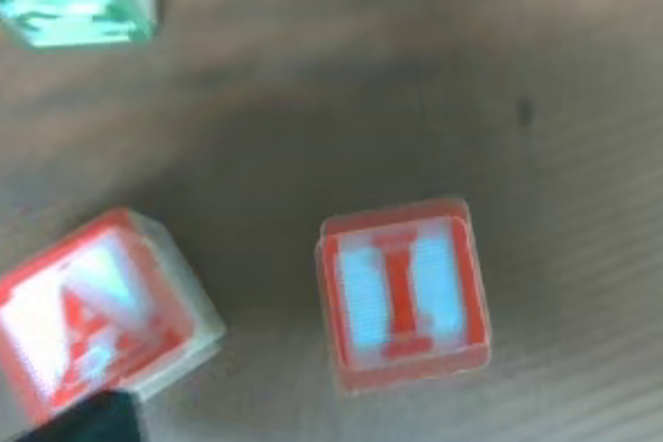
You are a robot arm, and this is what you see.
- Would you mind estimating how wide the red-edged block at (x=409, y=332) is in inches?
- approximately 1.2 inches
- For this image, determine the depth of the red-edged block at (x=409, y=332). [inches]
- approximately 5.5 inches
